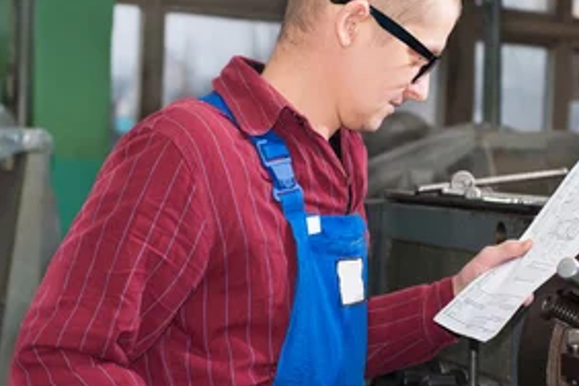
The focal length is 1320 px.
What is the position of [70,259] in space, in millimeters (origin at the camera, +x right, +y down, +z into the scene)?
(-179, 55, 1107)

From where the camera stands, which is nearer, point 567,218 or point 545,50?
point 567,218

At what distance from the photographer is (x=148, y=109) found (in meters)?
5.42

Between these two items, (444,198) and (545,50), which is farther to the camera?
(545,50)

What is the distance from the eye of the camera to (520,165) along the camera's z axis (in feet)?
11.6

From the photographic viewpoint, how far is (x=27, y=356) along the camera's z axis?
3.58 ft

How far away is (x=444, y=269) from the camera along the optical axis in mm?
1817

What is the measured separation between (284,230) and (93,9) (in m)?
3.64

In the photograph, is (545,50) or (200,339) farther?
(545,50)

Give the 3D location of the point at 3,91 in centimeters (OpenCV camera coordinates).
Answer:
(-96, -34, 453)

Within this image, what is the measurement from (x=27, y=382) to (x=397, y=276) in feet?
3.27

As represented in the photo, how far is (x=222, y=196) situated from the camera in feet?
3.78

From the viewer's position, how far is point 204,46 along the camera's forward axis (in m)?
5.56

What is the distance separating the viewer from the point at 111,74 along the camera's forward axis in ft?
16.1

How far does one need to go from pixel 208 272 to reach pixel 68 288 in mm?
134

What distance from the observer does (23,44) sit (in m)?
4.47

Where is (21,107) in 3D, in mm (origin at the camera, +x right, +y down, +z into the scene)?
(-879, -281, 4452)

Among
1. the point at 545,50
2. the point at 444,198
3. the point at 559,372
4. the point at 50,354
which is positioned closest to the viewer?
the point at 50,354

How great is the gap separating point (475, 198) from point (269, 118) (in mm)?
564

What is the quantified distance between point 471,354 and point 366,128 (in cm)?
46

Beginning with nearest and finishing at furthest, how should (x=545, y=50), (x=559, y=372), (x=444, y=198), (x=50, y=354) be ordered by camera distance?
(x=50, y=354)
(x=559, y=372)
(x=444, y=198)
(x=545, y=50)

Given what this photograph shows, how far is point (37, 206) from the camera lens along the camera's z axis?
2.86 metres

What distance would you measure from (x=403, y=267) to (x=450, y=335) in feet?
1.77
